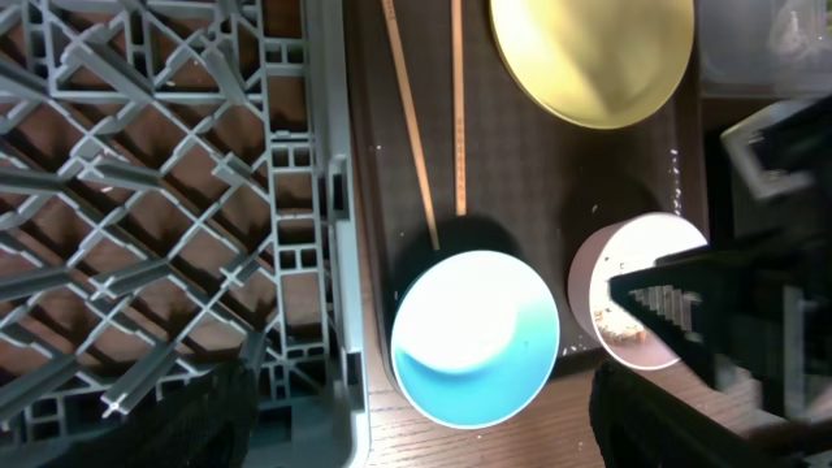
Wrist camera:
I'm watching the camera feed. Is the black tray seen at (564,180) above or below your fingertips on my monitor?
above
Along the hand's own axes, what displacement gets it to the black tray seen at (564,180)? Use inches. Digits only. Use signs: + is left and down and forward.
[-4.7, 1.6, 10.2]
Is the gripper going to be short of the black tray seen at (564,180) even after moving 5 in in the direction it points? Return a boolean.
true
